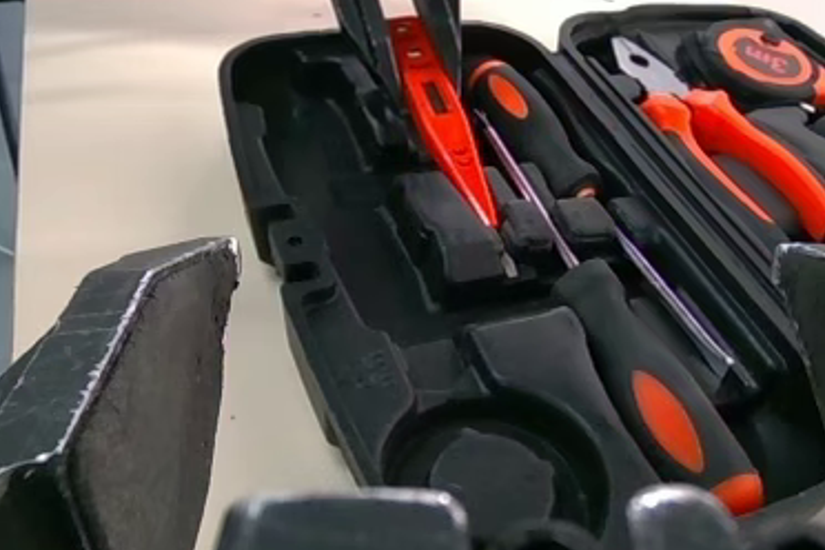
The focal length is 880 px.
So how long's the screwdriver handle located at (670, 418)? 0.088 meters
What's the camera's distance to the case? 0.253 meters
